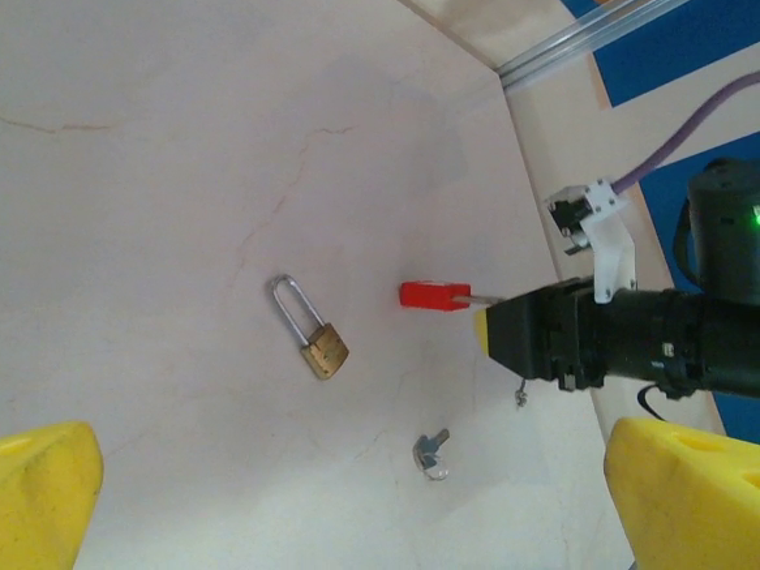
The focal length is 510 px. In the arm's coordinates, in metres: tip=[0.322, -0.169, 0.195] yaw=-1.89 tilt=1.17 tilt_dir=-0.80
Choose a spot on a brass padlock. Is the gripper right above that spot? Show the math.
Brass padlock: at (323, 348)
Where the gripper would land: (22, 496)
Error right in the image ≈ 0.150 m
Error up in the image ≈ 0.094 m
Image right, in the arm's axes = (cos(yaw), sin(yaw)) = (cos(-1.89), sin(-1.89)) = (-0.314, -0.949)
Image up, in the arm's axes = (-sin(yaw), cos(yaw)) = (0.949, -0.314)
Move = error right × image right + error up × image up = 0.150 × (-0.314, -0.949) + 0.094 × (0.949, -0.314) = (0.042, -0.172) m
New position = tip + move = (0.322, -0.169) + (0.042, -0.172) = (0.364, -0.341) m
Length of the move = √(0.042² + (-0.172)²) = 0.177 m
Lined up (within 0.02 m)? 0.177 ≥ 0.02, so no
